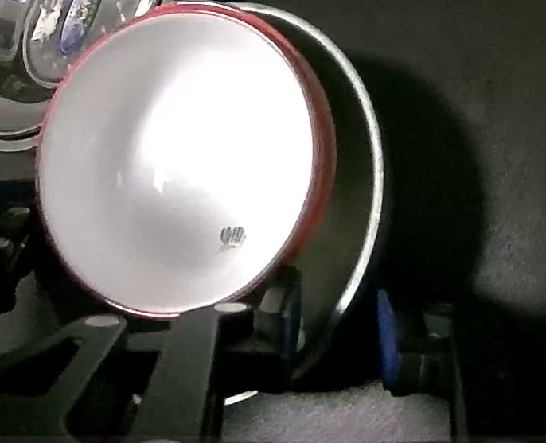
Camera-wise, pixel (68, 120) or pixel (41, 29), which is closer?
pixel (68, 120)

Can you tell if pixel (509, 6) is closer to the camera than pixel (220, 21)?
no

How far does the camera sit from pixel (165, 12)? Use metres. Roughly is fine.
0.16 m

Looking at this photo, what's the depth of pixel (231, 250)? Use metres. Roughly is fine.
0.16 m

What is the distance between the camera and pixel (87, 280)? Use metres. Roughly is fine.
0.16 m

